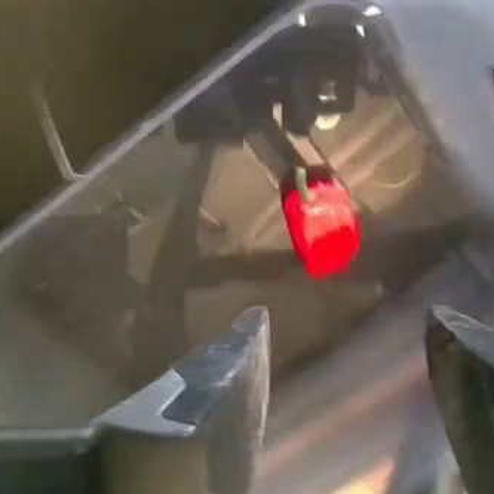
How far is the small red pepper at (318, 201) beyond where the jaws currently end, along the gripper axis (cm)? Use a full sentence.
In the gripper's forward direction, the gap from the tips to the small red pepper at (318, 201) measures 7.1 centimetres.
